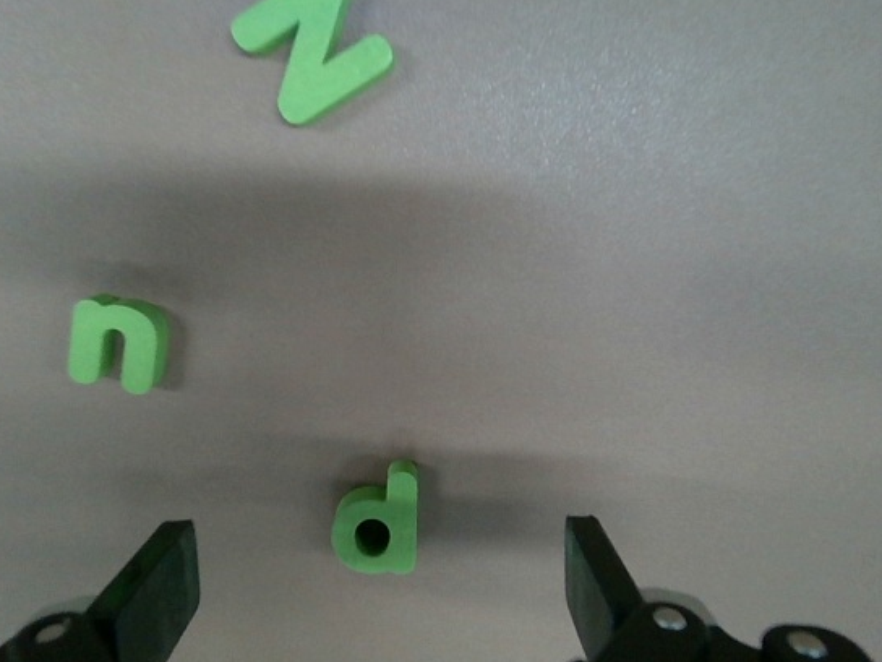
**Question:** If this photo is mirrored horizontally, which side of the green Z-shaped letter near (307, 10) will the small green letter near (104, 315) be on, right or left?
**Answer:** right

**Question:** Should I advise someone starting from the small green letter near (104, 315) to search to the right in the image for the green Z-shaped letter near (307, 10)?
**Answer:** yes

